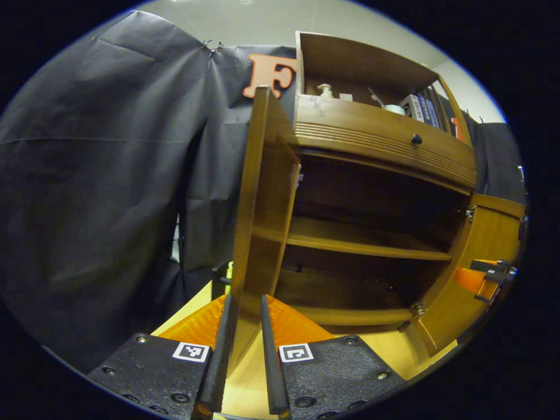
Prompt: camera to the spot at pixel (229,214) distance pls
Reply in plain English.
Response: From the lens, the spot at pixel (229,214) is about 30.1 in away.

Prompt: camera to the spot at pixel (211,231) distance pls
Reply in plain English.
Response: From the lens, the spot at pixel (211,231) is about 28.8 in away.

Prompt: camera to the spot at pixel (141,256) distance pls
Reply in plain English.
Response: From the lens, the spot at pixel (141,256) is about 17.4 in away.

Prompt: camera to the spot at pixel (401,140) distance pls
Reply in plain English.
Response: From the lens, the spot at pixel (401,140) is about 12.4 in away.

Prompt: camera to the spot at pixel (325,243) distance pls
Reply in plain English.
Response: From the lens, the spot at pixel (325,243) is about 15.8 in away.

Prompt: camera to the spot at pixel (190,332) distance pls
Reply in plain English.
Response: From the lens, the spot at pixel (190,332) is about 2.8 in away.

